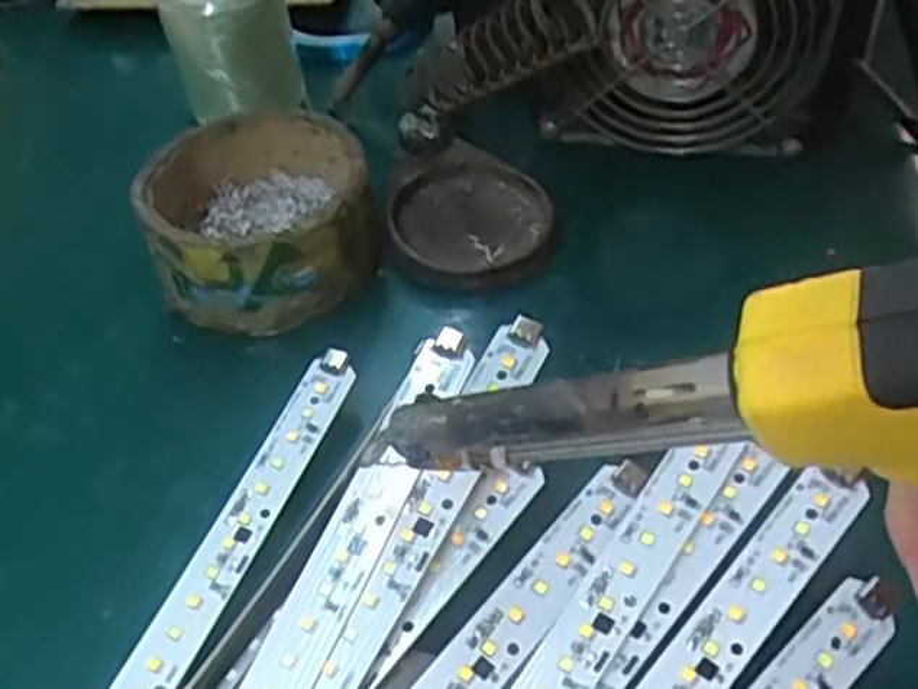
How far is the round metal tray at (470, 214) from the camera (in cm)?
37.7
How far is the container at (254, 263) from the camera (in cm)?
36.4
